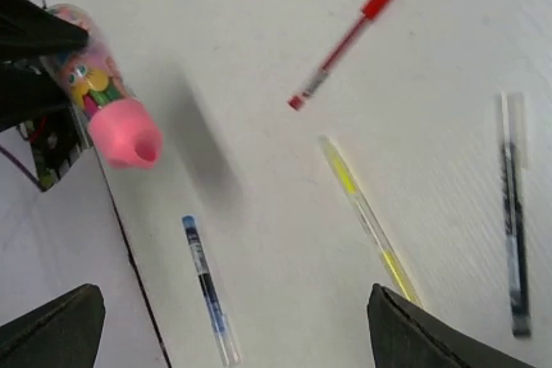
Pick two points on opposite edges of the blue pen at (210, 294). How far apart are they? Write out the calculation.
Real size ≈ 14.3 cm
Opposite edges: (185, 215), (233, 366)
Apparent size = √((233 - 185)² + (366 - 215)²) = 158 px
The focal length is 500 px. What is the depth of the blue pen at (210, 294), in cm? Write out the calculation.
Depth = focal length × real size / apparent size = 500 × 14.3 / 158 = 45.3 cm
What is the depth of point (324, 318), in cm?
37.5
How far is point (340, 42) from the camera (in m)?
0.369
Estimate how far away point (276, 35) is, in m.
0.408
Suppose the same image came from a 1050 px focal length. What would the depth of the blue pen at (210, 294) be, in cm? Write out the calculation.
Depth = focal length × real size / apparent size = 1050 × 14.3 / 158 = 95.0 cm
